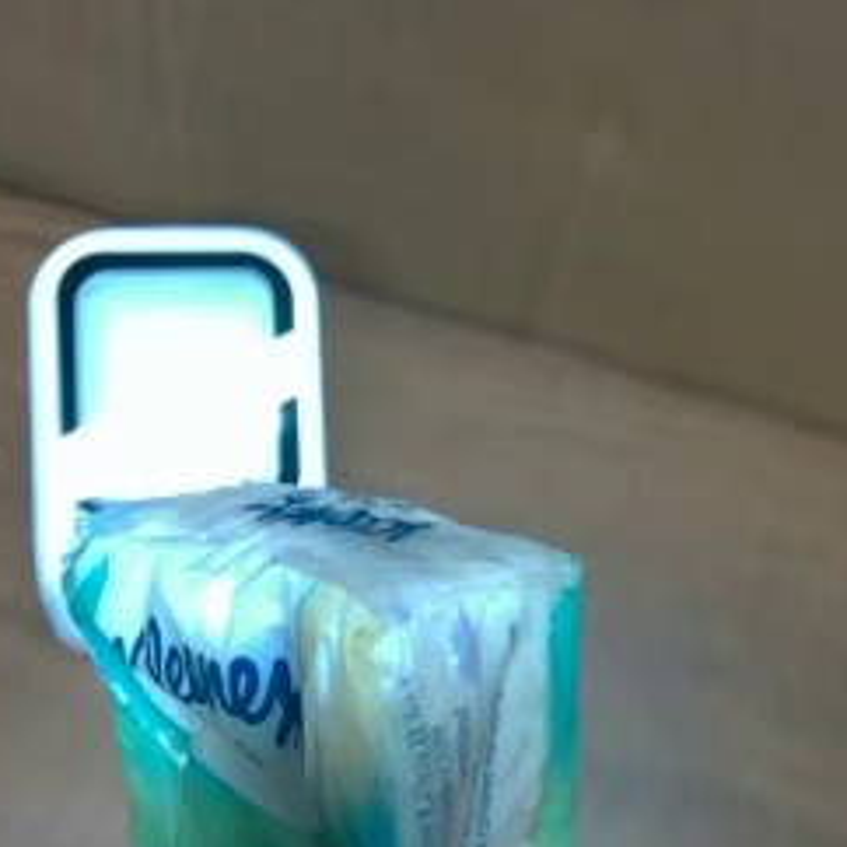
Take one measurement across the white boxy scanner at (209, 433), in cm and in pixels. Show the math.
True span ≈ 8.9 cm
Edges: (28, 442), (325, 428)
Span in the image = √((325 − 28)² + (442 − 428)²) = 297 px
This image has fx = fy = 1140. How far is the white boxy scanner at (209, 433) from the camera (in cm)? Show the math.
Depth = focal length × true span ÷ span in the image = 1140 × 8.9 ÷ 297 = 34.2 cm
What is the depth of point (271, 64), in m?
0.364
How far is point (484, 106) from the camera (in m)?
0.356
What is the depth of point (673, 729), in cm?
40.5
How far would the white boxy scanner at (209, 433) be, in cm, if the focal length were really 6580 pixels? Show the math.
Depth = focal length × true span ÷ span in the image = 6580 × 8.9 ÷ 297 = 197.2 cm
